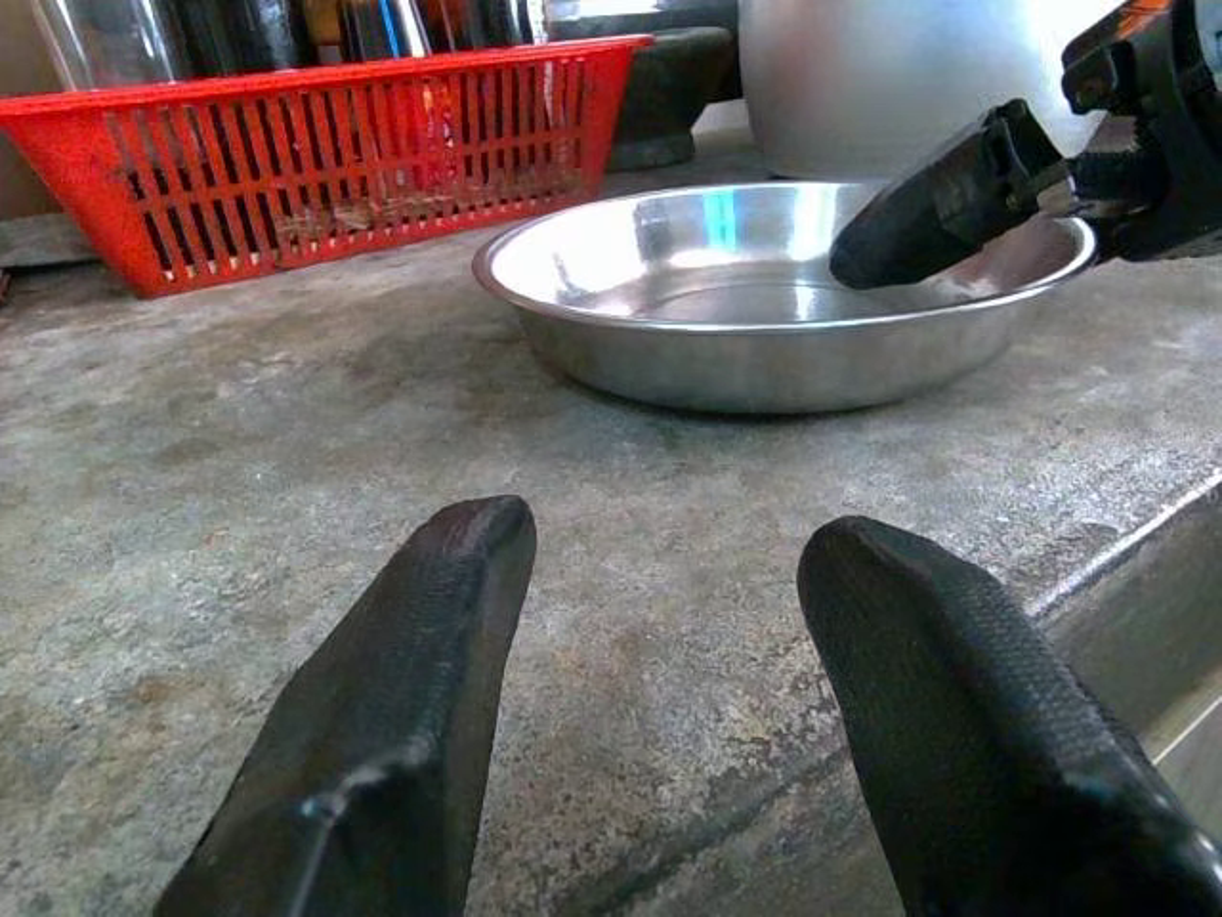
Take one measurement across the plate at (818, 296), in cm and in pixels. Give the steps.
Real size ≈ 12.4 cm
Edge pixels: (513, 306), (1052, 289)
Size in the image = √((1052 - 513)² + (306 - 289)²) = 539 px
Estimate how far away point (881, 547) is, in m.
0.090
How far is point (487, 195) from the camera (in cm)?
41.9
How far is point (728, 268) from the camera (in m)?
0.287
